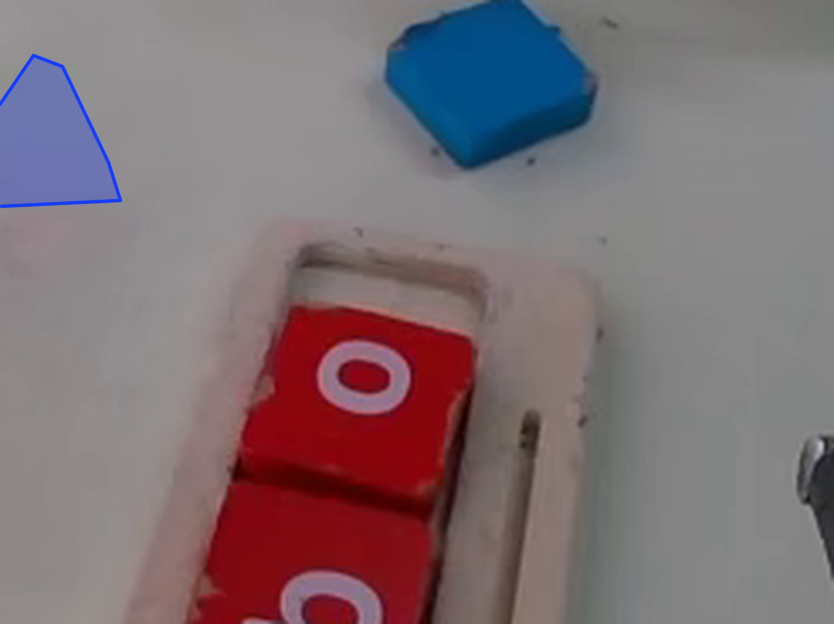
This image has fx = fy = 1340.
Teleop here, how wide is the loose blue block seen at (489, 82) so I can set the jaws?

Around 34 millimetres, I'd say.

